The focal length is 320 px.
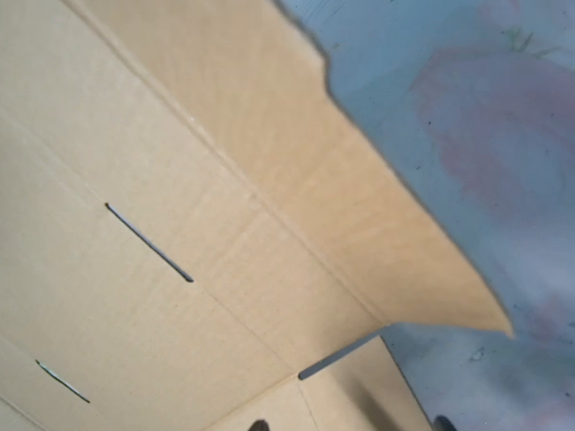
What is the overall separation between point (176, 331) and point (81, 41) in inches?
3.98

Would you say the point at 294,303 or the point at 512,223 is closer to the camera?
the point at 294,303

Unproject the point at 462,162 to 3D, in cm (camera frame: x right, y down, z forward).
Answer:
(9.6, -2.7, 16.4)

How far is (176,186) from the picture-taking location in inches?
4.24

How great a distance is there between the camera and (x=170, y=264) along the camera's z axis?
0.420ft

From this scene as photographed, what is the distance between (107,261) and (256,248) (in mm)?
71

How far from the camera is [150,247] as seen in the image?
128 mm

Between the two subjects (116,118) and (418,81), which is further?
(418,81)

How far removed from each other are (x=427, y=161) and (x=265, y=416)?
15.1cm

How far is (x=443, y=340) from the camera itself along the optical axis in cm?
14.3

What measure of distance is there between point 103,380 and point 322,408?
0.130m

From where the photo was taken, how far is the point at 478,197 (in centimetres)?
15.4

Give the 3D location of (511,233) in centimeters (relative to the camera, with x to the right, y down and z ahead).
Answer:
(10.9, 0.8, 13.9)

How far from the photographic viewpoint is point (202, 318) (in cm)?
13.5

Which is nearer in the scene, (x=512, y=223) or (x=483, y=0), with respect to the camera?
(x=512, y=223)

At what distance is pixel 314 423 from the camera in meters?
0.125

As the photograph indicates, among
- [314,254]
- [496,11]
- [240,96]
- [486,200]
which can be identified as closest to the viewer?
[240,96]

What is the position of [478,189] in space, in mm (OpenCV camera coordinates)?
(100, -13, 155)

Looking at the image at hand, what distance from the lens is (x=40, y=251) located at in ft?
0.508

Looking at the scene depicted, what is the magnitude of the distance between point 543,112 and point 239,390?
0.646ft

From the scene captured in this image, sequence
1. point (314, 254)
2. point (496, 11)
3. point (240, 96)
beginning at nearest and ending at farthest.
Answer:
point (240, 96)
point (314, 254)
point (496, 11)

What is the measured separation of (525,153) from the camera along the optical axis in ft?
0.481
